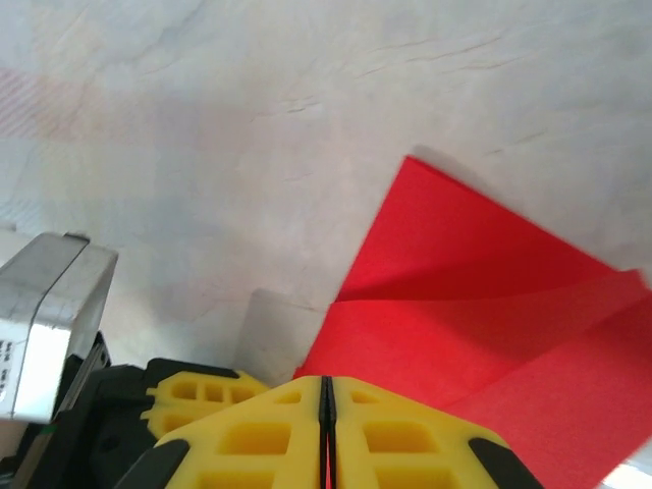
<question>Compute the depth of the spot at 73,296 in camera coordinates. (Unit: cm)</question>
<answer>About 10.8 centimetres</answer>
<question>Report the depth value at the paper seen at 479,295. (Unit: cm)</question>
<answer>About 12.1 centimetres</answer>
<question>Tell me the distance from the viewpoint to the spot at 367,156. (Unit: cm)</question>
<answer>About 14.1 centimetres</answer>
